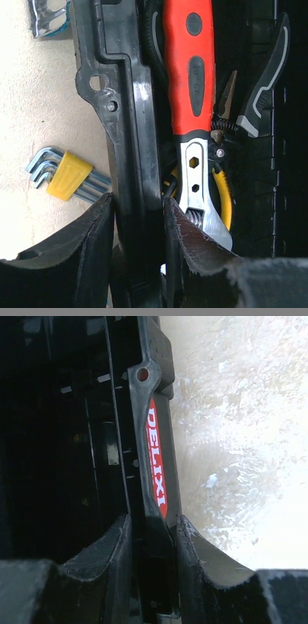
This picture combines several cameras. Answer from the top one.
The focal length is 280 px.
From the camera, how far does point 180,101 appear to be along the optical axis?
0.135 metres

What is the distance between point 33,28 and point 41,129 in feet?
0.227

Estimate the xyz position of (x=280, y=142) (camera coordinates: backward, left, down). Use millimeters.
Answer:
(-222, -101, -10)

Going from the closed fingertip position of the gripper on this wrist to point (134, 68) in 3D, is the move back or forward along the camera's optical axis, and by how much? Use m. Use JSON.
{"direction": "back", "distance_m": 0.034}

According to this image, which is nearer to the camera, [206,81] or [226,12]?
[206,81]

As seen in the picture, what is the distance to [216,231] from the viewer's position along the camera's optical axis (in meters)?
0.167

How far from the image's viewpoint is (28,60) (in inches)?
7.48

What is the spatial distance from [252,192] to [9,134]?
0.192 m

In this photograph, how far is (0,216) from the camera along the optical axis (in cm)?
19.7

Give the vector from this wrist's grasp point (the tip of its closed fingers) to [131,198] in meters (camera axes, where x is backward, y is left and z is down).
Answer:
(0.024, 0.000, -0.005)

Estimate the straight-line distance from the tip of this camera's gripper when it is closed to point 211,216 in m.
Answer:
0.047

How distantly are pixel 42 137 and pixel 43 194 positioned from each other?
43 mm

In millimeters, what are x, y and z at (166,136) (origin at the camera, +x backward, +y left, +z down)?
(-149, -6, -10)

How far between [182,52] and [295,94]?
115 mm

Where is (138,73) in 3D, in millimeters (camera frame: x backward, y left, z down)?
(-116, 7, -34)

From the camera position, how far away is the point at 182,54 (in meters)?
0.132

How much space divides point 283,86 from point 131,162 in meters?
0.153

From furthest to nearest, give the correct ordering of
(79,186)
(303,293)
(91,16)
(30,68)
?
(79,186)
(30,68)
(91,16)
(303,293)

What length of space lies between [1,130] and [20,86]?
33 millimetres

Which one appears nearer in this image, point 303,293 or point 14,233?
point 303,293

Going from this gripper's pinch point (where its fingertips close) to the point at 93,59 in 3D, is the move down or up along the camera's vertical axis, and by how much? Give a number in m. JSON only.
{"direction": "up", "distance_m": 0.062}

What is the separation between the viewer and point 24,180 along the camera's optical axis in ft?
0.657

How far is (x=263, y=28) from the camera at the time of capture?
209 millimetres

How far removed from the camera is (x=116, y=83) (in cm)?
11.4

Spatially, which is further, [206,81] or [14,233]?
[14,233]

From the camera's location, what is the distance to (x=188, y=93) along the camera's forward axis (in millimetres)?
138

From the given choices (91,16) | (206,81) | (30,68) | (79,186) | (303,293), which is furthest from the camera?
(79,186)
